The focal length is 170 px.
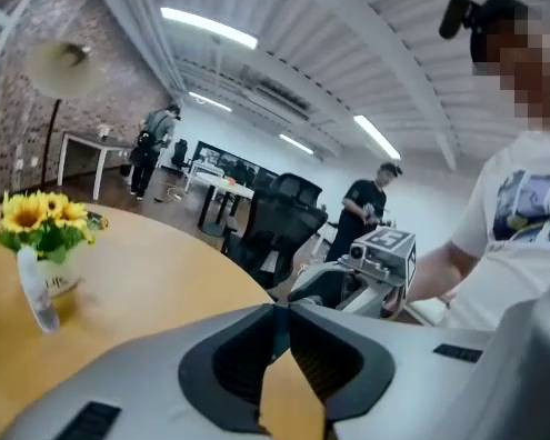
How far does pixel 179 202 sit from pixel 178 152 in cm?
252.8

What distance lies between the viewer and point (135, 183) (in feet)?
7.82

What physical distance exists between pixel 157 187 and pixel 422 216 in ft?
17.72

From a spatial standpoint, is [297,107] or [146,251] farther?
[297,107]

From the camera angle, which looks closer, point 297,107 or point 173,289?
point 173,289

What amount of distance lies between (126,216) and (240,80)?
4179 mm

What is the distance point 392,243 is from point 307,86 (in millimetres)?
3285

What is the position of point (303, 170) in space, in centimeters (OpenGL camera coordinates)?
(90.2, 154.9, -507.5)

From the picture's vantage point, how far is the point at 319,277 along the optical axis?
0.22 m

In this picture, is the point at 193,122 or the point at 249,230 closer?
the point at 249,230

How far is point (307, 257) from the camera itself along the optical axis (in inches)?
124.03

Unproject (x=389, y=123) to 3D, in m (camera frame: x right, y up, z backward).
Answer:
(2.150, 1.806, -2.520)

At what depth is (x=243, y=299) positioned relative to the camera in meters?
0.43

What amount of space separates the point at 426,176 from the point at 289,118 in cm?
327.5

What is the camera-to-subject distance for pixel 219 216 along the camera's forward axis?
2.82 m

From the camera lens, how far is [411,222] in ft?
8.84

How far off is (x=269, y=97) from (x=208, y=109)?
2.32 metres

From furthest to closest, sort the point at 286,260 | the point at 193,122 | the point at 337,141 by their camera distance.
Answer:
the point at 337,141
the point at 193,122
the point at 286,260

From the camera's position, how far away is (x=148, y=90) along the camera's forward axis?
8.903 ft

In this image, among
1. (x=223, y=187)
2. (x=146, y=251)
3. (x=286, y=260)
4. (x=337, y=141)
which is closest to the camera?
(x=146, y=251)

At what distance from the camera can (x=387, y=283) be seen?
17.5cm

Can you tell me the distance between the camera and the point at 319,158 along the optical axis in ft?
16.80

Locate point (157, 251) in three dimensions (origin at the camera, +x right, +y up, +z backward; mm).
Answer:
(-355, -97, -444)
